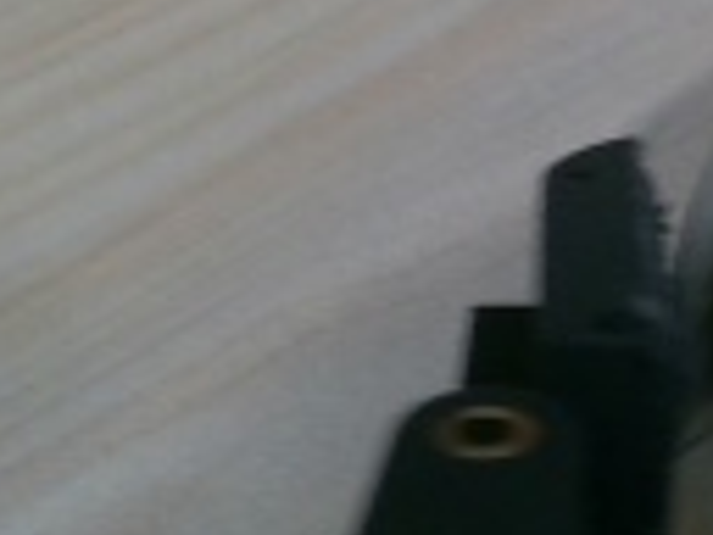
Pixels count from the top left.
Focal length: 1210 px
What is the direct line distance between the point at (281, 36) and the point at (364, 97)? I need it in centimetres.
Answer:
1.5 cm
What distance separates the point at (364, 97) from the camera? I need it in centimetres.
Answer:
15.5 cm
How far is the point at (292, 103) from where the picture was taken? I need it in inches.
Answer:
6.2 in
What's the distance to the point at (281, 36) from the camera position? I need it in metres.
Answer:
0.161 m
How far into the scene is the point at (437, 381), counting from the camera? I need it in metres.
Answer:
0.139 m
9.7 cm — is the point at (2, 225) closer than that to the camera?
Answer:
No
